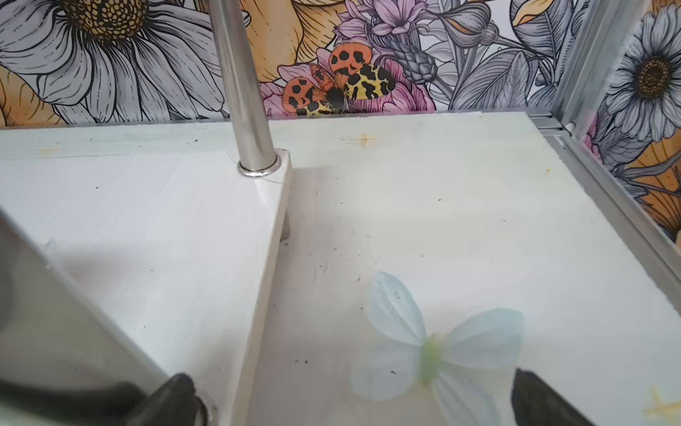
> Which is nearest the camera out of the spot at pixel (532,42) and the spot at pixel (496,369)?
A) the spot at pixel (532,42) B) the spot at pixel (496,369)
B) the spot at pixel (496,369)
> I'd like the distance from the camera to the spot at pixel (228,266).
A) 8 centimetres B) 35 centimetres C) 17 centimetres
C) 17 centimetres
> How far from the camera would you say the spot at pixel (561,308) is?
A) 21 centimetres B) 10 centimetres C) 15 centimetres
A) 21 centimetres
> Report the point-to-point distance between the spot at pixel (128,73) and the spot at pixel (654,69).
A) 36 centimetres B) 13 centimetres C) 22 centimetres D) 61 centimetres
D) 61 centimetres
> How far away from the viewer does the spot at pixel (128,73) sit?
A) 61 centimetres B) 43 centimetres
B) 43 centimetres
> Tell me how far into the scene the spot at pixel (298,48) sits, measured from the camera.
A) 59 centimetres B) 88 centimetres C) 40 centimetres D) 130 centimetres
C) 40 centimetres
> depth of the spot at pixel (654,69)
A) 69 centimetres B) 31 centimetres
B) 31 centimetres
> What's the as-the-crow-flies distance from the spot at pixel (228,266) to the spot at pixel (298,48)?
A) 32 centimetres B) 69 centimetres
A) 32 centimetres
